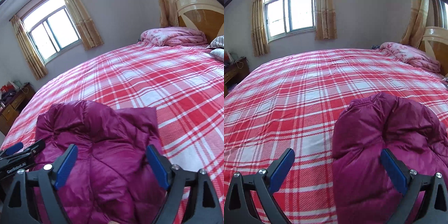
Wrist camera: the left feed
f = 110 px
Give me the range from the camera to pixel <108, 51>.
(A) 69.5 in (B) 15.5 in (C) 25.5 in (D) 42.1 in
A

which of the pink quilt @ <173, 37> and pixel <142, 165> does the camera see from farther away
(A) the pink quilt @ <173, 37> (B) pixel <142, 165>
A

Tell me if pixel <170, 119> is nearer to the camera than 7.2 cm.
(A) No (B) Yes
A

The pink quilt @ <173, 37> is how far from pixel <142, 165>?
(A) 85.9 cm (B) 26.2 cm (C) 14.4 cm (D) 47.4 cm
A

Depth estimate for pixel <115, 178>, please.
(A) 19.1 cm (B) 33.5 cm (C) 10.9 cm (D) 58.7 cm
C

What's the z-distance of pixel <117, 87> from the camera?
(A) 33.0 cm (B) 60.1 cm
A

